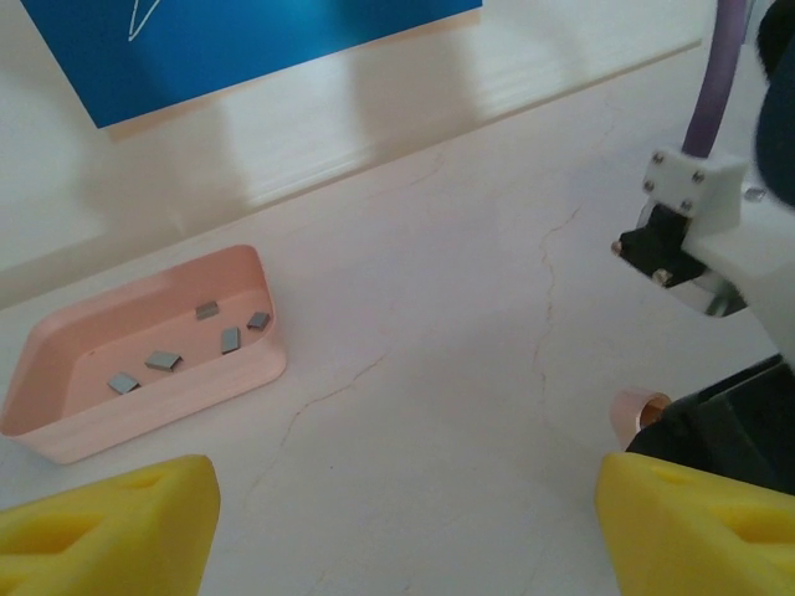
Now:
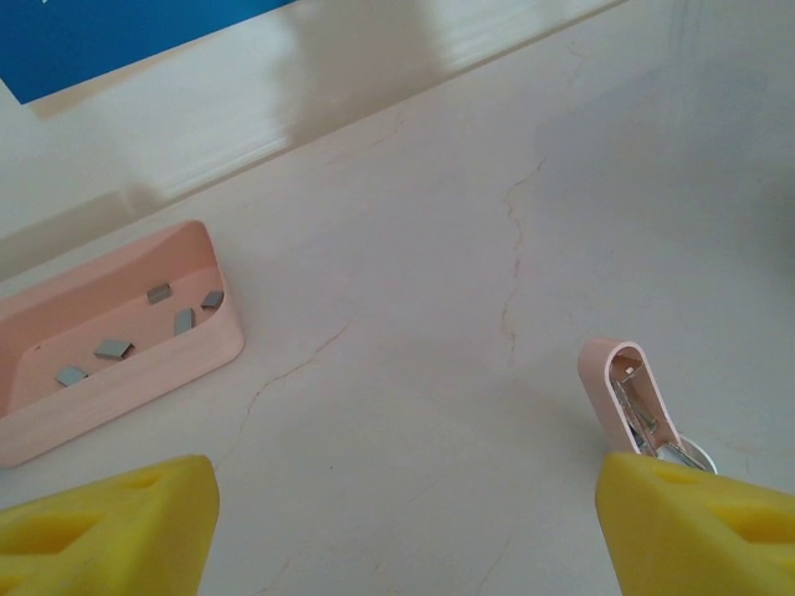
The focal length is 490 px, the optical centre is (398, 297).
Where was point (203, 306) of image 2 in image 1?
[248, 325]
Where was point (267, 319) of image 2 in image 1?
[309, 343]
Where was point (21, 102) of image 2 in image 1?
[98, 126]
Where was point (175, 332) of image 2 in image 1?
[222, 349]
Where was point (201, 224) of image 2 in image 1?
[251, 247]
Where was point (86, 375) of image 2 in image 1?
[137, 384]
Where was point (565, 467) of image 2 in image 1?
[591, 507]
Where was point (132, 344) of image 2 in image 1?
[181, 357]
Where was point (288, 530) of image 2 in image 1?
[323, 546]
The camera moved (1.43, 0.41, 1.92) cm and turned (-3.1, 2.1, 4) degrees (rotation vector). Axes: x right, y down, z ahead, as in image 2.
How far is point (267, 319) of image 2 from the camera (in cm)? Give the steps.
In image 1: (309, 343)
Lens distortion: small
Corrected for the turn = (309, 343) rotated by (3.1, -2.1, -4) degrees = (293, 323)
Disparity in x = 293 - 267 = 26 px
Pixels from centre = 293 - 398 = -105 px
Depth = (focal length * move right - pixels from centre * move ahead) / disparity = (490 * 1.43 - (-105) * 1.92) / 26 = (700.7 - (-201.6)) / 26 = 902.3 / 26 = 34.7 cm
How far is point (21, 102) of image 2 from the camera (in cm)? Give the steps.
In image 1: (98, 126)
Lens distortion: small
Corrected for the turn = (98, 126) rotated by (3.1, -2.1, -4) degrees = (54, 114)
Disparity in x = 54 - 21 = 33 px
Pixels from centre = 54 - 398 = -344 px
Depth = (focal length * move right - pixels from centre * move ahead) / disparity = (490 * 1.43 - (-344) * 1.92) / 33 = (700.7 - (-660.48)) / 33 = 1361.18 / 33 = 41.2 cm
